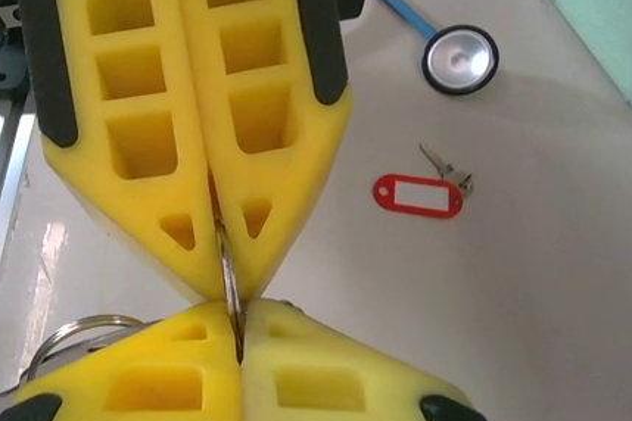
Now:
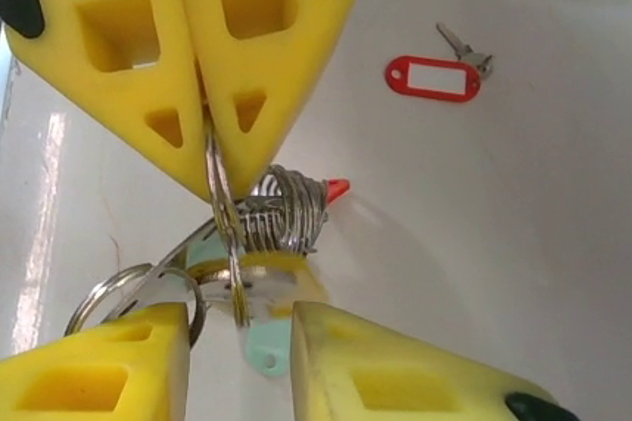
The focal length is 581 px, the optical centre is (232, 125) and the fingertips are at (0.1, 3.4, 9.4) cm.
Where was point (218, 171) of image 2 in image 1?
[229, 270]
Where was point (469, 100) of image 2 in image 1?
[452, 216]
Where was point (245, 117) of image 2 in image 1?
[252, 224]
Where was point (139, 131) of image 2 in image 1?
[153, 234]
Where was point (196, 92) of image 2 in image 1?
[208, 199]
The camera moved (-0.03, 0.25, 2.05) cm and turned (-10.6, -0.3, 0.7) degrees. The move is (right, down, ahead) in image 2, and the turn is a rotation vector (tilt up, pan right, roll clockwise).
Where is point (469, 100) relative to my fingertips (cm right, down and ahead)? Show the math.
Same point in image 1: (452, 216)
Lens distortion: small
With the camera's turn undone = (452, 216) rotated by (10.6, 0.3, -0.7) degrees = (453, 105)
Parallax in x = 453 − 469 = -16 px
Pixels from centre = 453 − 232 = 221 px
Depth = (focal length × move right − pixels from centre × move ahead) ÷ parallax = (581 × (-0.03) − 221 × 2.05) ÷ (-16) = (-17.43 − 453.05) ÷ (-16) = -470.48 ÷ (-16) = 29.4 cm
Right of the camera = (x − centre x) × depth ÷ focal length = (469 − 232) × 29.4 ÷ 581 = 12.0 cm
Down from the camera = (y − centre y) × depth ÷ focal length = (100 − 125) × 29.4 ÷ 581 = -1.3 cm
Offset = (right, down, depth) − fingertips = (12.0, -1.3, 29.4) − (0.1, 3.4, 9.4) = (11.9, -4.7, 20.0) cm
Between the fingers? no
